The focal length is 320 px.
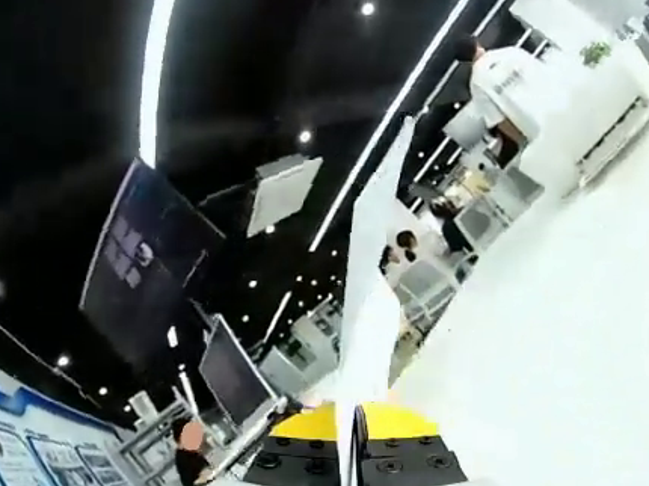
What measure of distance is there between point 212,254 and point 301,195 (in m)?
3.230

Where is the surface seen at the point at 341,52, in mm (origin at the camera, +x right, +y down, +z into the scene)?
(134, -1932, 2797)

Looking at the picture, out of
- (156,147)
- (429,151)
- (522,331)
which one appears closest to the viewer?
(522,331)

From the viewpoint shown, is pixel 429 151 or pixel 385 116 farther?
pixel 429 151

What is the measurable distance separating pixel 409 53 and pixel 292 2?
2008mm

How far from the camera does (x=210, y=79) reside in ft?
7.032

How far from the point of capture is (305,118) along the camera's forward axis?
323.6 centimetres

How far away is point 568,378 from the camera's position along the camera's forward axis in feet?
0.584

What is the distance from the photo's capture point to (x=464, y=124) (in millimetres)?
2817

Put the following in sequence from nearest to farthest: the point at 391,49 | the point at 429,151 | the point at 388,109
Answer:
the point at 391,49
the point at 388,109
the point at 429,151

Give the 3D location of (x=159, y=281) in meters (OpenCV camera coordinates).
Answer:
(-0.441, 0.096, 0.761)

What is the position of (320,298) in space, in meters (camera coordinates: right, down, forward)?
(-0.072, 0.969, 5.557)

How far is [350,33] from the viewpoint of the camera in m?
2.661

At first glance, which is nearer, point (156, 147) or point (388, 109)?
point (156, 147)

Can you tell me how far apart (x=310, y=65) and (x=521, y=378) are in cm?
308.5

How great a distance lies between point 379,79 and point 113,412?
20.728 feet

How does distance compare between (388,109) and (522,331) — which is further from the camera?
(388,109)

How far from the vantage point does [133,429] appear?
424.8 centimetres

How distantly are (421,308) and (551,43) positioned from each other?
4744 millimetres

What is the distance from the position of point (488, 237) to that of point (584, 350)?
2574 mm

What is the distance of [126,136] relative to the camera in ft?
6.409

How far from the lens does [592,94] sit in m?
0.424

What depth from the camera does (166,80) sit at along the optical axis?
1880mm
